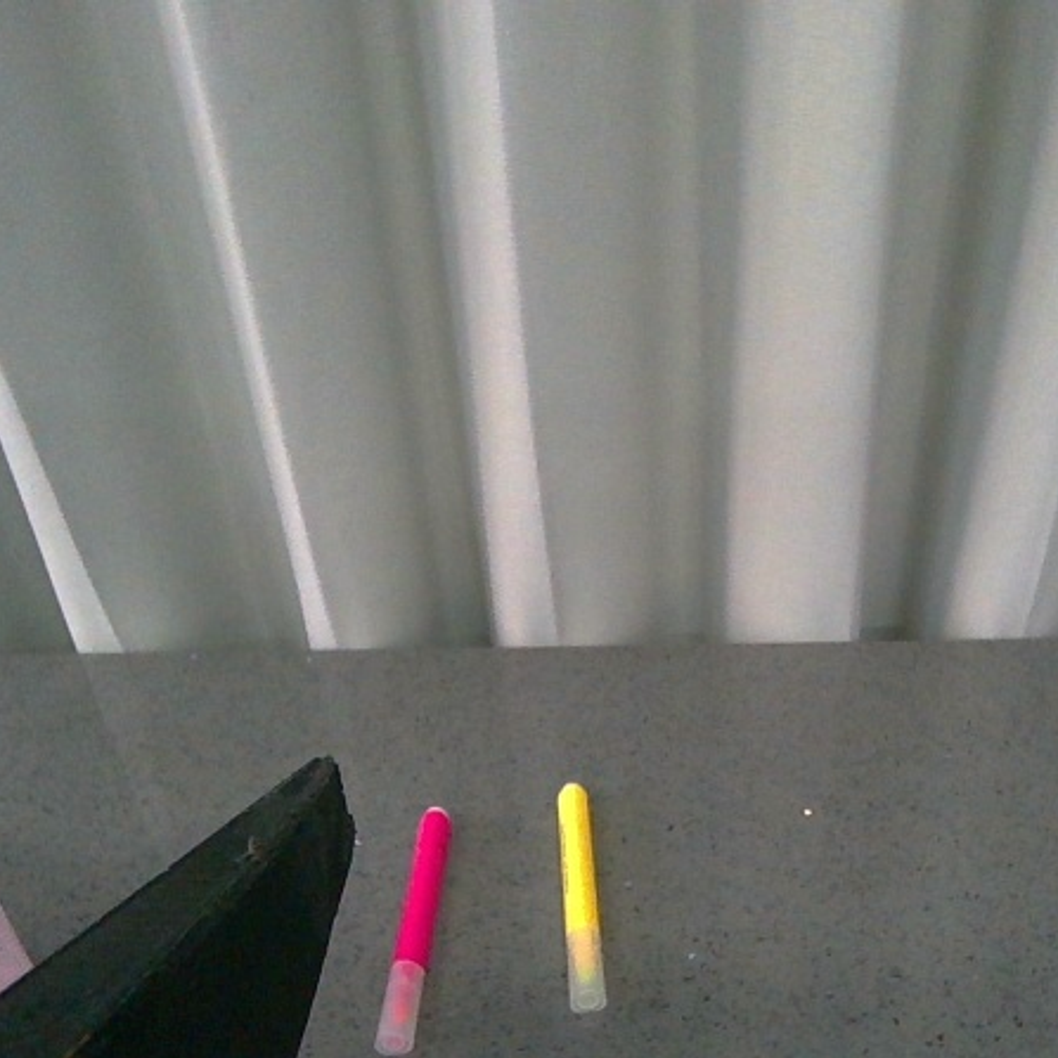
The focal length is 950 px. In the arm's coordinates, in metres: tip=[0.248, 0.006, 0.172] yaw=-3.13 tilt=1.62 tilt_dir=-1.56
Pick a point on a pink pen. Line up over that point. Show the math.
Pink pen: at (422, 893)
Where the gripper would land: below the image
Error right in the image ≈ -0.120 m
Error up in the image ≈ 0.248 m
Image right, in the arm's axes = (cos(yaw), sin(yaw)) = (cos(-3.13), sin(-3.13)) = (-1.000, -0.012)
Image up, in the arm's axes = (-sin(yaw), cos(yaw)) = (0.012, -1.000)
Move = error right × image right + error up × image up = -0.120 × (-1.000, -0.012) + 0.248 × (0.012, -1.000) = (0.123, -0.247) m
New position = tip + move = (0.248, 0.006) + (0.123, -0.247) = (0.371, -0.241) m
Distance to move = √(0.123² + (-0.247)²) = 0.276 m
Already lined up (within 0.02 m)? 0.276 ≥ 0.02, so no
